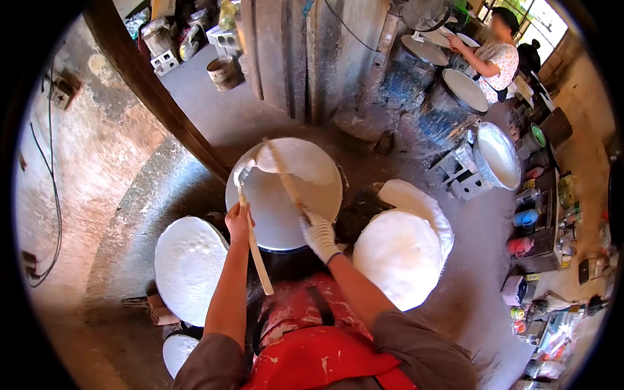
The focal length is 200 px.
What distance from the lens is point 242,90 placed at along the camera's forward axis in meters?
1.803

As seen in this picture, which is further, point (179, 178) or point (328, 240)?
point (179, 178)

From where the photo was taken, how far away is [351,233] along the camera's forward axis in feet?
2.492

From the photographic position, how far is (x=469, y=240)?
4.516 feet

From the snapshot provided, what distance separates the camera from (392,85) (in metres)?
1.329

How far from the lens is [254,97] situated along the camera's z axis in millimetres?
1766

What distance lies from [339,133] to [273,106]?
71.8 cm

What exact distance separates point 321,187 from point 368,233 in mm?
245

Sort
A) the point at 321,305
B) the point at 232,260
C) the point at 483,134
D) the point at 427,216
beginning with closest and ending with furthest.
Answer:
the point at 232,260
the point at 321,305
the point at 427,216
the point at 483,134

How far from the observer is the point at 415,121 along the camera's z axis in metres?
1.283

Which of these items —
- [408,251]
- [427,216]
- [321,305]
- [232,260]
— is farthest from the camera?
[427,216]

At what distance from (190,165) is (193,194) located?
19.1 centimetres

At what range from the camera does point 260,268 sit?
41.7cm

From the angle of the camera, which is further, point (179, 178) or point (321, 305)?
point (179, 178)

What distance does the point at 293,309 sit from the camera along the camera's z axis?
0.469 meters

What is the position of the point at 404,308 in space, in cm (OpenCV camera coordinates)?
(34.6, 43.6, 67.7)

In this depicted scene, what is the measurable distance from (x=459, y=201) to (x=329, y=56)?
5.209 ft

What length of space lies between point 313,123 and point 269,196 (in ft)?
4.073

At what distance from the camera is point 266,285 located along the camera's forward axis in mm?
393

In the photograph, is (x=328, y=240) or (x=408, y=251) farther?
(x=408, y=251)

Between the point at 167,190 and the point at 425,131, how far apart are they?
5.195 feet

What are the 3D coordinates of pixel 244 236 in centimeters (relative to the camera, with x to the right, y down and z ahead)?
(-17.7, 8.2, 43.5)

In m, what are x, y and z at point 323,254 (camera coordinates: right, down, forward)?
(0.008, 0.128, 0.472)
